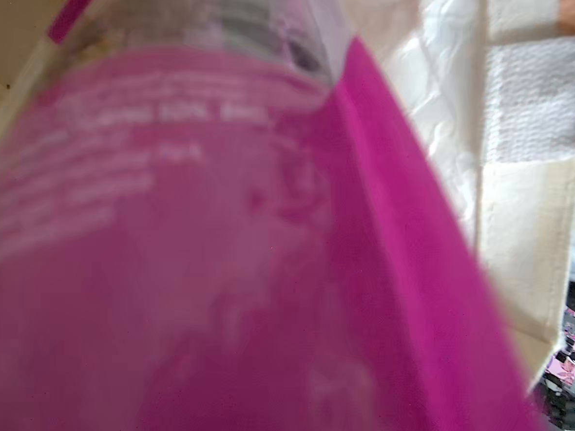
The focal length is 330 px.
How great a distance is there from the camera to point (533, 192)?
0.366 ft

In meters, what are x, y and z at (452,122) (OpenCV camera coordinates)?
(0.056, -0.030, 0.110)

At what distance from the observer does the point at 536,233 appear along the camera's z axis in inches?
4.58

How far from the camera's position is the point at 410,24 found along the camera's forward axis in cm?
9.8

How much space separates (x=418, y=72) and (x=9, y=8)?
0.841 ft

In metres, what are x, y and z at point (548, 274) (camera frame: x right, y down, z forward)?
(0.091, 0.019, 0.117)

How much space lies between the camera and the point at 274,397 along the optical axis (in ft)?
0.177

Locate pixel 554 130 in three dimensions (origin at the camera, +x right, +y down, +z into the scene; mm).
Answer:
(80, -24, 98)

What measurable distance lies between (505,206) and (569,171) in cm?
2.0

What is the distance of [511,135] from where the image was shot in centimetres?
10.2

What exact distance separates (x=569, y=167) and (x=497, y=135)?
2.5 cm

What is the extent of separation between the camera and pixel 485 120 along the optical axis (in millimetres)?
102

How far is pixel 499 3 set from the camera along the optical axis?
8.7 cm

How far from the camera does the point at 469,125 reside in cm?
10.7

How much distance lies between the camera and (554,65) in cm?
8.9
